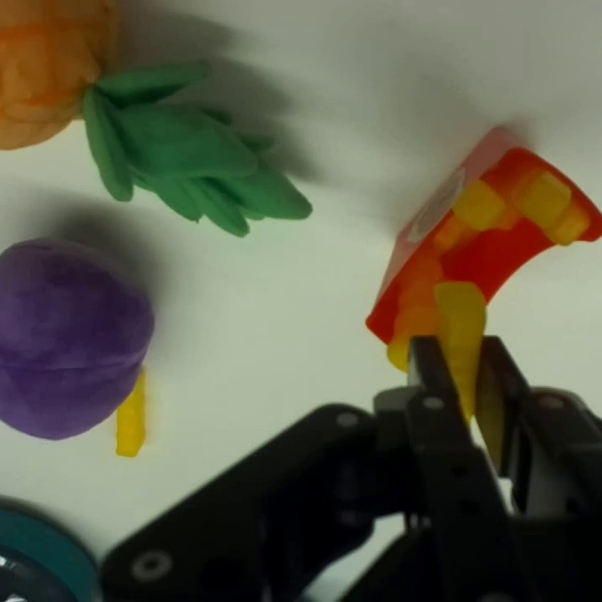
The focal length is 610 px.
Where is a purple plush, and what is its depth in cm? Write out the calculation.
Location: (61, 339)
Edge pixels: (52, 440), (69, 242)
Apparent size = sqrt((69 - 52)**2 + (440 - 242)**2) = 199 px
Actual size ~ 8.0 cm
Distance = focal length * actual size / apparent size = 610 * 8.0 / 199 = 24.5 cm
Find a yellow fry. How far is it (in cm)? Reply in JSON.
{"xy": [461, 313], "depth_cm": 16.1}
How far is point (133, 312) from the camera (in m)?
0.25
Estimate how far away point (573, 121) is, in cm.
22.0
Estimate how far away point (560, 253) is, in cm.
24.6
